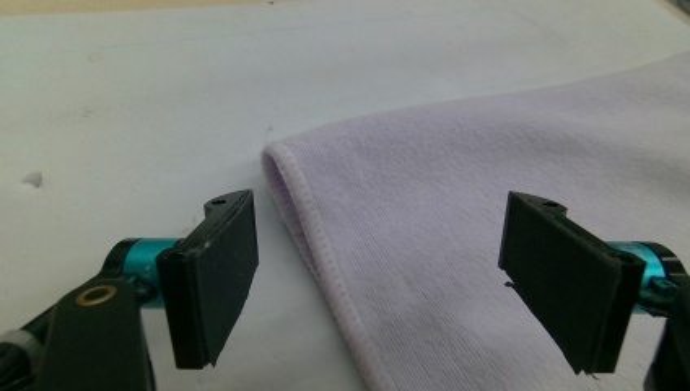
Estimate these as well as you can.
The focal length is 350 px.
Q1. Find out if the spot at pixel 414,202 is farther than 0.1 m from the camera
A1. Yes.

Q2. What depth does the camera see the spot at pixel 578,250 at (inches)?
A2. Approximately 3 in.

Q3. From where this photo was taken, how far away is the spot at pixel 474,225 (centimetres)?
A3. Approximately 15 cm.

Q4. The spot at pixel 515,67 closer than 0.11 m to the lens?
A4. No.

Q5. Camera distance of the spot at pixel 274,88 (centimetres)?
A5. Approximately 17 cm.

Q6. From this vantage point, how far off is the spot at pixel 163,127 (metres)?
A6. Approximately 0.14 m.

